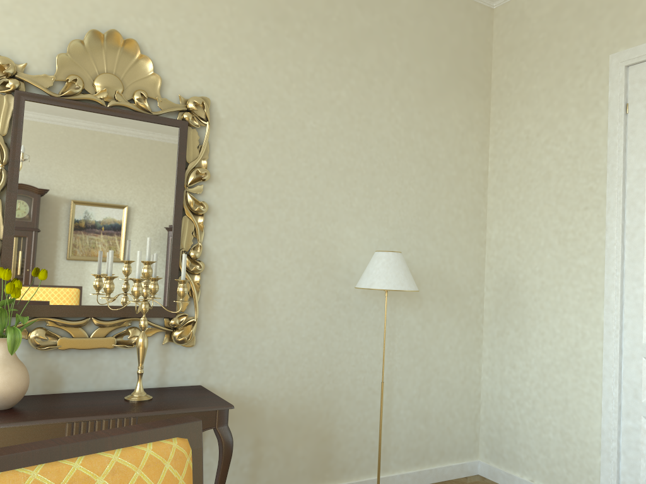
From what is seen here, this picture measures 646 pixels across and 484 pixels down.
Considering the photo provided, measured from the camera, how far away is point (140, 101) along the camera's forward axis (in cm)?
291

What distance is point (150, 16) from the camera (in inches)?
117

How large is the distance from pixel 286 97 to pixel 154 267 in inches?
51.3

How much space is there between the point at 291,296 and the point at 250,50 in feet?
4.79

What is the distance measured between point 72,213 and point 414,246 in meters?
2.16

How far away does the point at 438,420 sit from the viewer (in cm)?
391

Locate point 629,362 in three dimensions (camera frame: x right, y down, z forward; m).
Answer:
(1.75, 0.69, 3.20)

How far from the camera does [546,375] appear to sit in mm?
3655

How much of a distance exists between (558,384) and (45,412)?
116 inches

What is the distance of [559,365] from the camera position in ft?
11.7

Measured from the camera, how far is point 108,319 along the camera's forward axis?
2819mm

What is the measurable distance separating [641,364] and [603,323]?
306 millimetres

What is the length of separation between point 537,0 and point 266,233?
256 centimetres

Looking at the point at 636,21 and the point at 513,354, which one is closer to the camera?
the point at 636,21

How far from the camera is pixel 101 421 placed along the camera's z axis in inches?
90.4

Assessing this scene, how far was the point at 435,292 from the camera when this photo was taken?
3.92m

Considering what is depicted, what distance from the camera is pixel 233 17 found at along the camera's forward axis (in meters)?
3.20

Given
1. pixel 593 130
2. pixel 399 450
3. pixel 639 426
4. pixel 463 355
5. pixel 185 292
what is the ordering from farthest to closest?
pixel 463 355
pixel 399 450
pixel 593 130
pixel 639 426
pixel 185 292

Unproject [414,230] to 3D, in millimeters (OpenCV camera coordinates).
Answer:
(630, -80, 3841)

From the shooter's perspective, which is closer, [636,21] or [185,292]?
[185,292]

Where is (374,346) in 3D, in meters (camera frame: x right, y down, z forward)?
(0.34, 0.68, 3.65)

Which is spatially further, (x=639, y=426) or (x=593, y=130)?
(x=593, y=130)

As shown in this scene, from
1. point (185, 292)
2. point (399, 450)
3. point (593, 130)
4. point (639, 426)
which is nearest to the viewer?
point (185, 292)
